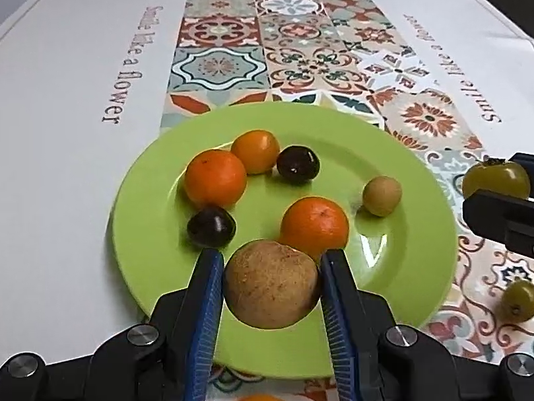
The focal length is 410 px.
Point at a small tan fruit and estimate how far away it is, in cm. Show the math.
Pixel: (383, 195)
Edge pixels: (377, 217), (386, 175)
Span in pixels = √((386 − 377)² + (217 − 175)²) = 43 px
Actual span ≈ 2.8 cm
Distance = focal length × actual span ÷ span in pixels = 410 × 2.8 ÷ 43 = 26.7 cm
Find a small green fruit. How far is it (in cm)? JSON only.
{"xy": [522, 299], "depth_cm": 20.3}
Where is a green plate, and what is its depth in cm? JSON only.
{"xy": [408, 275], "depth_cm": 22.5}
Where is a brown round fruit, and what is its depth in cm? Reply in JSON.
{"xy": [272, 283], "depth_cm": 10.6}
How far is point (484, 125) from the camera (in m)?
0.375
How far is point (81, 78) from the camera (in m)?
0.389
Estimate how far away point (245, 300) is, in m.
0.106
